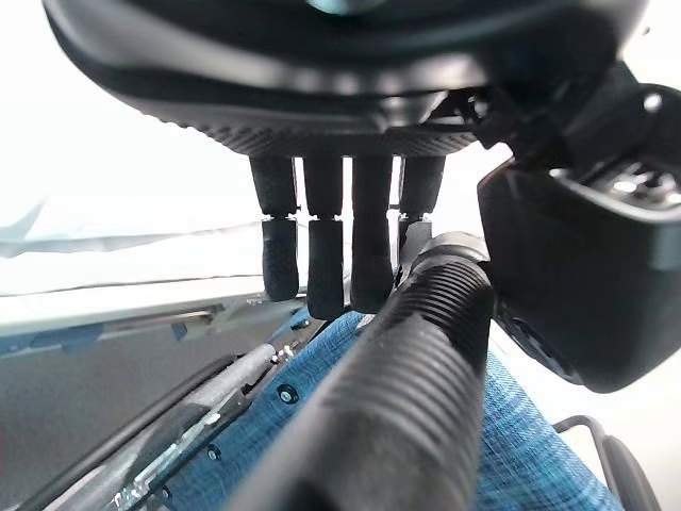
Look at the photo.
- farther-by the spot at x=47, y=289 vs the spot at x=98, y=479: 6.8 centimeters
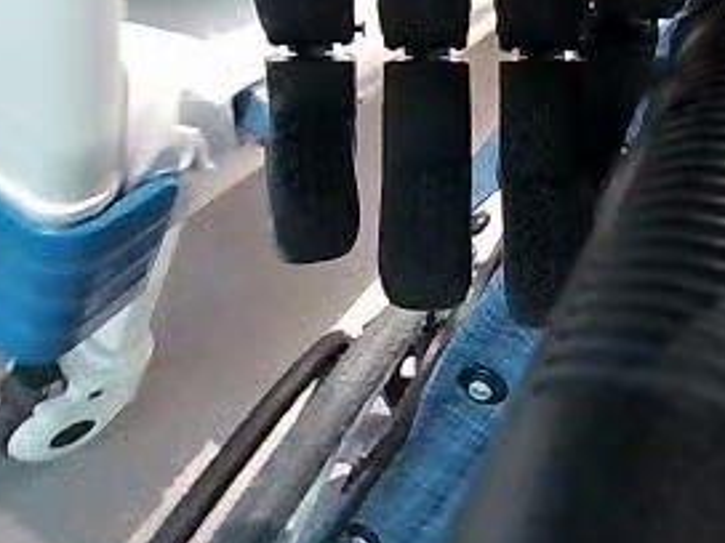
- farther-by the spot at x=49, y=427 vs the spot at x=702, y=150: 57.0 centimeters
